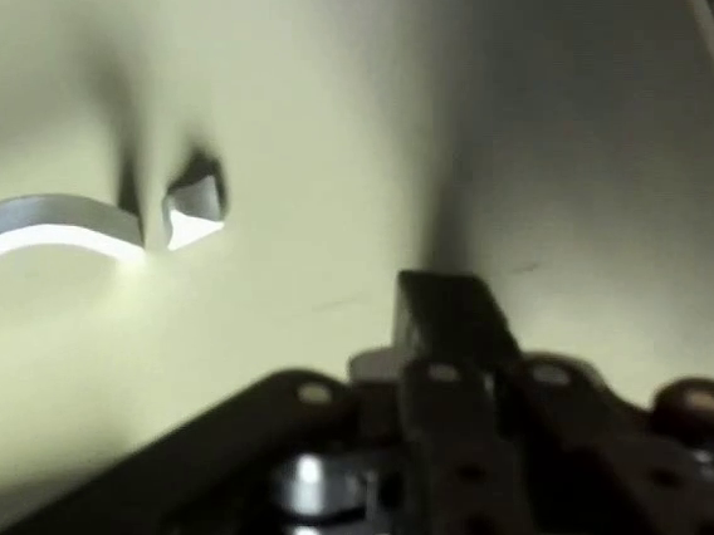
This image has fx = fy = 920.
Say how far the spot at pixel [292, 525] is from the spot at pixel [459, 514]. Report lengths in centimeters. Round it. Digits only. 4
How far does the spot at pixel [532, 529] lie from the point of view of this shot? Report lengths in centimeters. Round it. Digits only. 9
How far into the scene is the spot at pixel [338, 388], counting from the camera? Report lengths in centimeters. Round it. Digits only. 12
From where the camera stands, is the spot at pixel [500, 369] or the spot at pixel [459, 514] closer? spot at pixel [459, 514]
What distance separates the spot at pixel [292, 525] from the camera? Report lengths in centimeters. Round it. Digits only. 12
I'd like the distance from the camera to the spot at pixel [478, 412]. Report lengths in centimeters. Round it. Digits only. 12
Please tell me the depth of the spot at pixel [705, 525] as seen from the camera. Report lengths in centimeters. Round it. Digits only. 9
